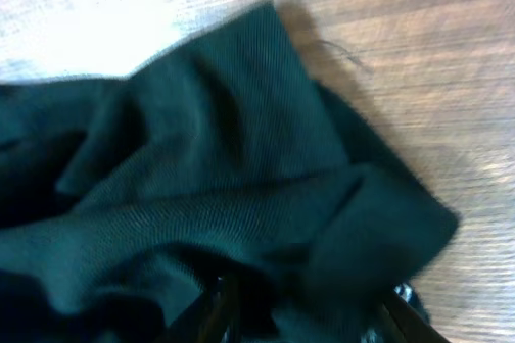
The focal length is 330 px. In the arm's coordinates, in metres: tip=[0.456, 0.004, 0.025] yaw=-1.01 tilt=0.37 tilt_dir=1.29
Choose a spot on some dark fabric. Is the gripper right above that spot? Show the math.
Dark fabric: at (196, 170)
Going straight down, the gripper lands at: (304, 285)
Error right in the image ≈ -0.033 m
Error up in the image ≈ 0.032 m
Image right, in the arm's axes = (cos(yaw), sin(yaw)) = (cos(-1.01), sin(-1.01)) = (0.532, -0.847)
Image up, in the arm's axes = (-sin(yaw), cos(yaw)) = (0.847, 0.532)
Move = error right · image right + error up · image up = -0.033 · (0.532, -0.847) + 0.032 · (0.847, 0.532) = (0.010, 0.045) m
Target = tip + move = (0.456, 0.004) + (0.010, 0.045) = (0.466, 0.049) m
Length of the move = √(0.010² + 0.045²) = 0.046 m
Lined up (within 0.02 m)? 0.046 ≥ 0.02, so no
